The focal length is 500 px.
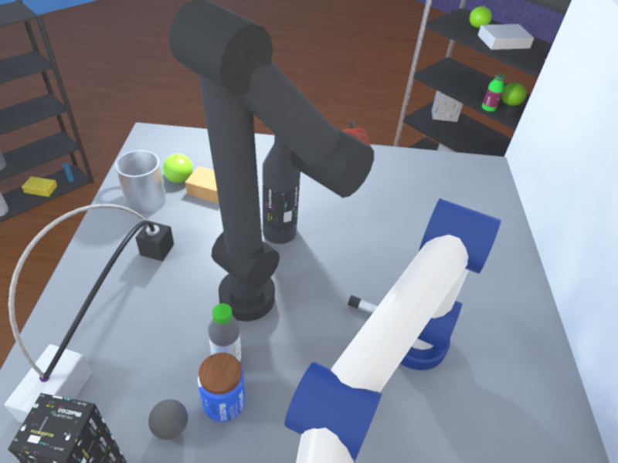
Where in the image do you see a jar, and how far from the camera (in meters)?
(222, 386), 0.736 meters

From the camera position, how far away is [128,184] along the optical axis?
41.71 inches

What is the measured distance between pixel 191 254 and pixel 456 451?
62.1 centimetres

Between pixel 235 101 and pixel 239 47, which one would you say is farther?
pixel 235 101

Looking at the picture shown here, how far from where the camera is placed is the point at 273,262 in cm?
88.4

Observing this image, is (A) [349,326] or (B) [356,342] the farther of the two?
(A) [349,326]

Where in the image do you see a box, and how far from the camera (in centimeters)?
(64,434), 58.4 centimeters

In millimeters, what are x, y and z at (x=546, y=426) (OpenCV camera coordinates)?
(398, 327, 838)

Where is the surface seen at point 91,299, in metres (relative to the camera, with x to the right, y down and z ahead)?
(-0.329, 0.102, 0.759)

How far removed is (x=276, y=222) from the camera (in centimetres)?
103.9

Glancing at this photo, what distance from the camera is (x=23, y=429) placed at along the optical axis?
0.58 meters

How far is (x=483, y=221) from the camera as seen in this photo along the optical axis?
0.72 metres

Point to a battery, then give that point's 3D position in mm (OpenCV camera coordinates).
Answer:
[361,305], at (102, 142, 964)

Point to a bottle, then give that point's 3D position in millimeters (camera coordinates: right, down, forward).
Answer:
(280,194), at (-57, -72, 983)

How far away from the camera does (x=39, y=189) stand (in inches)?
83.56

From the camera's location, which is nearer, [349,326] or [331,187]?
[331,187]

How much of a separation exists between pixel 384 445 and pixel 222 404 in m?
0.27

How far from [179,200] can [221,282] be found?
295mm

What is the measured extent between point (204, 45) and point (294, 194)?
1.557 ft

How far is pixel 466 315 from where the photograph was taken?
3.236 ft

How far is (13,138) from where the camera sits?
7.957 ft
